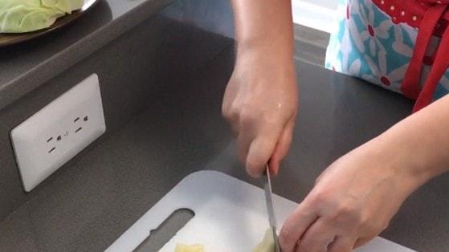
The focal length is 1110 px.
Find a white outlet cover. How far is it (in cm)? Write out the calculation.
Pixel: (59, 132)
Edges: (20, 172), (100, 86)
Size in the image = sqrt((100 - 20)^2 + (172 - 86)^2) = 117 px
Actual size ≈ 12.4 cm
Depth = focal length * actual size / size in the image = 1110 * 12.4 / 117 = 117.6 cm
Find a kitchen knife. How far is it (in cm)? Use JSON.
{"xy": [271, 217], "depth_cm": 113.2}
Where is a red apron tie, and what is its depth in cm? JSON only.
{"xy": [442, 50], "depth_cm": 130.0}
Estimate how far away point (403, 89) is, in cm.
137.2
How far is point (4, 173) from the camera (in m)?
1.13
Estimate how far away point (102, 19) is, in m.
1.19
